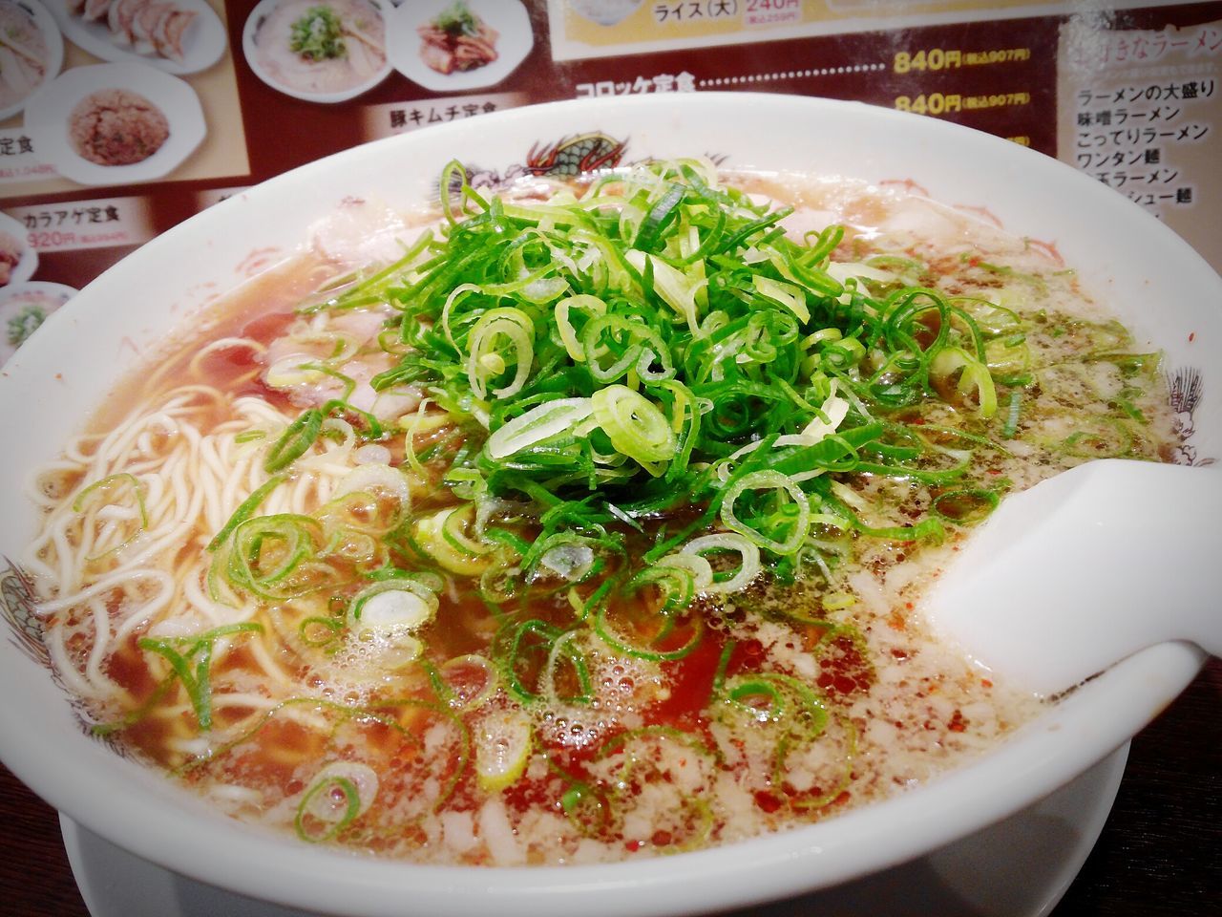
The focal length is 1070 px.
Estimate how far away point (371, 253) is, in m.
0.238
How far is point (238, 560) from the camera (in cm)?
16.3
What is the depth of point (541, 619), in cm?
15.4
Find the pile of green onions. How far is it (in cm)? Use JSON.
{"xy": [658, 387], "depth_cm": 16.0}
